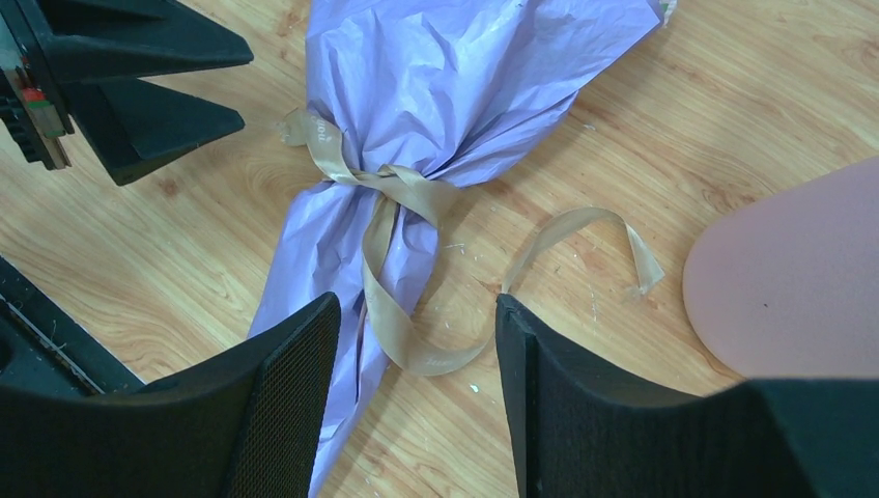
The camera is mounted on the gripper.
As seen in the photo, from the pink inner paper located at (x=783, y=264) the gripper is off to the left.
compared to the tan ribbon located at (x=425, y=196), the pink inner paper located at (x=783, y=264) is more to the right in this shot.
Carrying the lilac paper located at (x=447, y=78) to the pink inner paper located at (x=783, y=264) means a horizontal move to the right in the frame.
Vertical direction of the lilac paper located at (x=447, y=78) from the pink inner paper located at (x=783, y=264) in the frame: up
The lilac paper located at (x=447, y=78) is the target; the vertical direction the tan ribbon located at (x=425, y=196) needs to travel in the image is up.
